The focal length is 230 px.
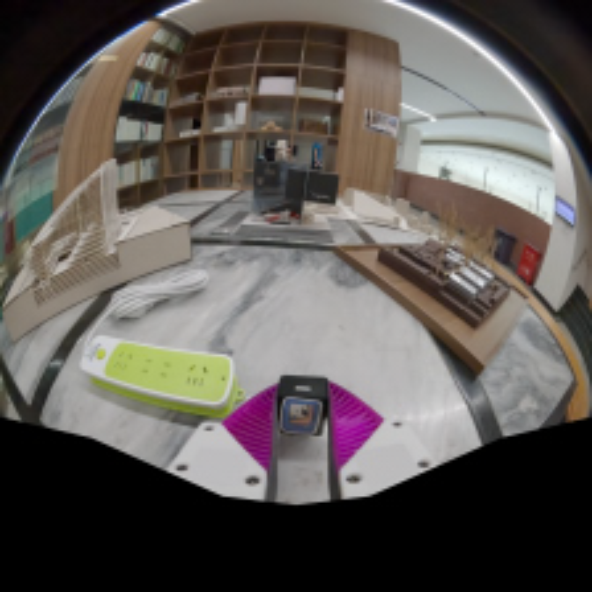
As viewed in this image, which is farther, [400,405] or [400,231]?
[400,231]

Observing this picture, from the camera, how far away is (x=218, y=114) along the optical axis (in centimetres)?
246.3

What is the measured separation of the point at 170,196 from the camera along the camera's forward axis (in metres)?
1.375

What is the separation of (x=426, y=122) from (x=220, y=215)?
25.571ft

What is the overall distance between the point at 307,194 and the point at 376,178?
2335 millimetres

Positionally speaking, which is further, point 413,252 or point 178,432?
point 413,252

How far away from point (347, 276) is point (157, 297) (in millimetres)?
360

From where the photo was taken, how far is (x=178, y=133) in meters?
2.381

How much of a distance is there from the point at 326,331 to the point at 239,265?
0.250 m

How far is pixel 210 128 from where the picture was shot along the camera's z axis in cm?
223.2

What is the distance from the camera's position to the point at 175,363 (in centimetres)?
20.5

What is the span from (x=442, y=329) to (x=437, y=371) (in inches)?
3.14

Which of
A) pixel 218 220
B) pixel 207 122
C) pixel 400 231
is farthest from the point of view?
pixel 207 122

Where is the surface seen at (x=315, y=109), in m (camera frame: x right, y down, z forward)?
(0.267, -2.561, 2.400)

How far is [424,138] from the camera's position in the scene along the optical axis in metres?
5.210

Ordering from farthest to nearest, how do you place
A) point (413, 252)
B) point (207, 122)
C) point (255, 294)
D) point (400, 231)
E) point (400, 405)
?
1. point (207, 122)
2. point (400, 231)
3. point (413, 252)
4. point (255, 294)
5. point (400, 405)

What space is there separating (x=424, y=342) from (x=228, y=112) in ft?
12.495

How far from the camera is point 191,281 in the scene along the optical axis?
1.142 feet

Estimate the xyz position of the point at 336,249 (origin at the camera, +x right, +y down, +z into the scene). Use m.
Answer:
(0.099, -0.112, 0.553)

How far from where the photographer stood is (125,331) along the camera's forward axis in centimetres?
26.7

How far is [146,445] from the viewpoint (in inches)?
5.66

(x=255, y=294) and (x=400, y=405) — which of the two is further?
(x=255, y=294)

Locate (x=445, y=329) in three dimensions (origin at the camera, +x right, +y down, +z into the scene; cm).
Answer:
(23.1, 5.2, 30.3)
